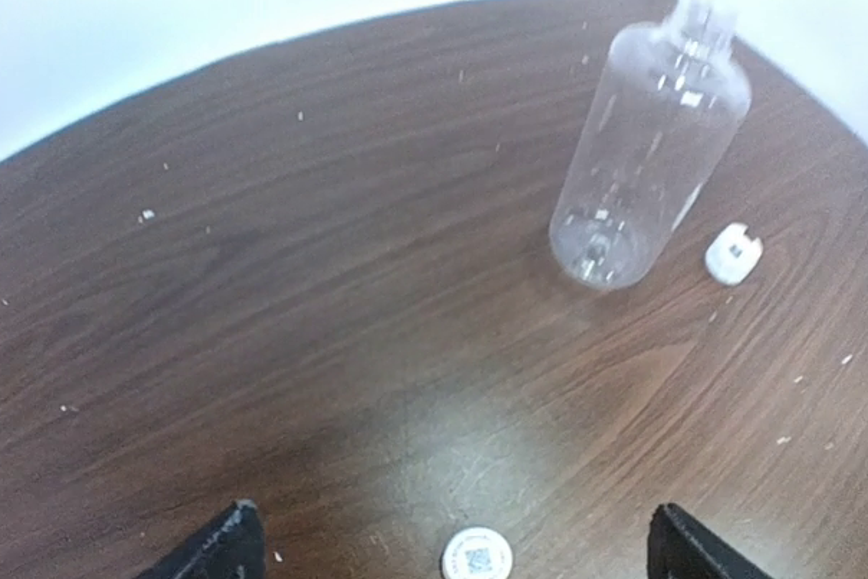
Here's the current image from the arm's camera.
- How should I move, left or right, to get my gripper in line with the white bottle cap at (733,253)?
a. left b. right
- b
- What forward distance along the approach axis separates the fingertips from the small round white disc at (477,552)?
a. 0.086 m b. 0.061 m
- b
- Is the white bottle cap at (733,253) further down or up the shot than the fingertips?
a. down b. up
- b
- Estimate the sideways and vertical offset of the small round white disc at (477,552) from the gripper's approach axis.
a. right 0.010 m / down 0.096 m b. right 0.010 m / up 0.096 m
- a
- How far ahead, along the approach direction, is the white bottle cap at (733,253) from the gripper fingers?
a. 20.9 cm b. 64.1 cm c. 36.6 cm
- a
